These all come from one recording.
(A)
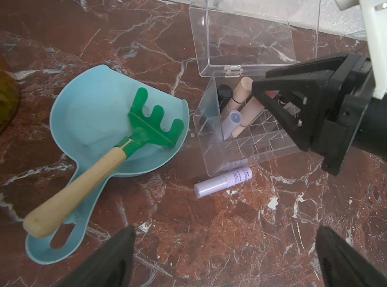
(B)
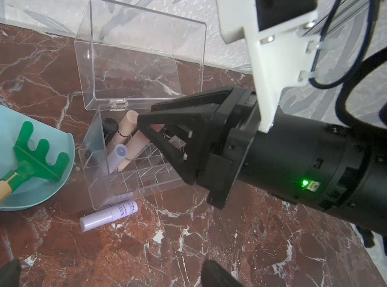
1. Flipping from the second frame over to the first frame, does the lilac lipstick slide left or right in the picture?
right
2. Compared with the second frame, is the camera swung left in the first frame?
yes
